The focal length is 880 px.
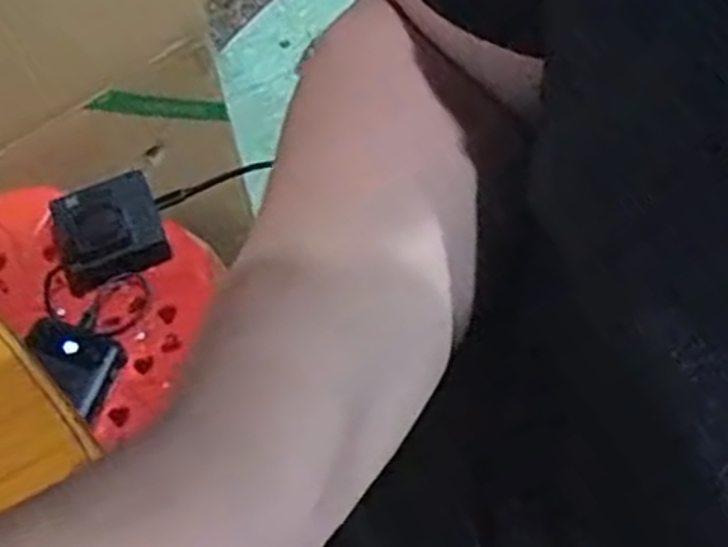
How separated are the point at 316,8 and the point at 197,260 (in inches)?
33.85

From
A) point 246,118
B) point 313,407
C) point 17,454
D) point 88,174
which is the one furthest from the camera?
point 246,118

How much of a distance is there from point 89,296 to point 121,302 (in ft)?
0.08

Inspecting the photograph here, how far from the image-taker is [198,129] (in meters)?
0.93

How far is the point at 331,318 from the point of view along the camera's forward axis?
23.9cm

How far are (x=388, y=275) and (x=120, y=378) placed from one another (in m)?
0.43

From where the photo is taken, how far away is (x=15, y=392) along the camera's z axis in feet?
1.18

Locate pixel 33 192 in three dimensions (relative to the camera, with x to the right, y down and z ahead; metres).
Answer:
(-0.273, -0.067, 0.733)

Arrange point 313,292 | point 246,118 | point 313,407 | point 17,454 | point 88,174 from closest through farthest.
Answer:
1. point 313,407
2. point 313,292
3. point 17,454
4. point 88,174
5. point 246,118

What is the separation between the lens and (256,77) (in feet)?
4.49

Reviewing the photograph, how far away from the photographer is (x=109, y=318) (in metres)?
0.68

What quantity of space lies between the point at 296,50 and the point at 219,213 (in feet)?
1.53

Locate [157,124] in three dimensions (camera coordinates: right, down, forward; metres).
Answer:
(-0.204, -0.147, 0.876)

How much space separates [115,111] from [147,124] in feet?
0.16

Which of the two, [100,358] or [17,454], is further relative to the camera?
[100,358]

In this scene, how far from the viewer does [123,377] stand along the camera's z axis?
2.127 ft

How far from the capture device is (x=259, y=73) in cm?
137.3

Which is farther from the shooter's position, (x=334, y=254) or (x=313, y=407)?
(x=334, y=254)

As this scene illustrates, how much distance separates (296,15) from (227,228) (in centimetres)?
51.4

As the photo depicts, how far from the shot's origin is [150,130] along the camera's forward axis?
2.874ft

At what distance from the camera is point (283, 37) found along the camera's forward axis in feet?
4.63

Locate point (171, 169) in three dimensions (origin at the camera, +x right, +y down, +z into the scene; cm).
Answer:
(-20.3, -10.9, 93.5)

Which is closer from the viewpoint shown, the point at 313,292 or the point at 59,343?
the point at 313,292
